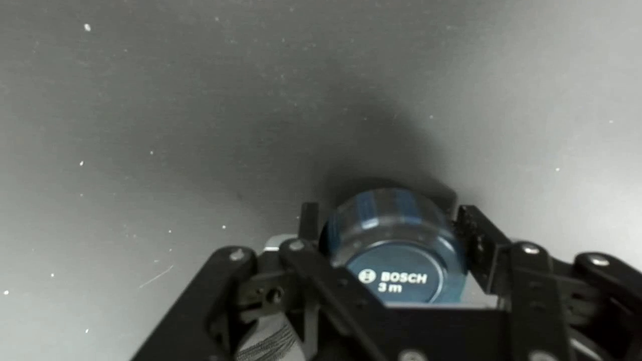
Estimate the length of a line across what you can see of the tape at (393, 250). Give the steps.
True size ≈ 5.2 cm
Edge pixels: (325, 247), (459, 244)
Apparent size = √((459 − 325)² + (247 − 244)²) = 134 px
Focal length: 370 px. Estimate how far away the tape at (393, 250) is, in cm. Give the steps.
Depth = focal length × true size / apparent size = 370 × 5.2 / 134 = 14.4 cm
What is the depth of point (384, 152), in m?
0.171
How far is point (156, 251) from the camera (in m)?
0.198
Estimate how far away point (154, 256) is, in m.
0.199
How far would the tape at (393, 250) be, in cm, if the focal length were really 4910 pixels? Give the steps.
Depth = focal length × true size / apparent size = 4910 × 5.2 / 134 = 190.5 cm
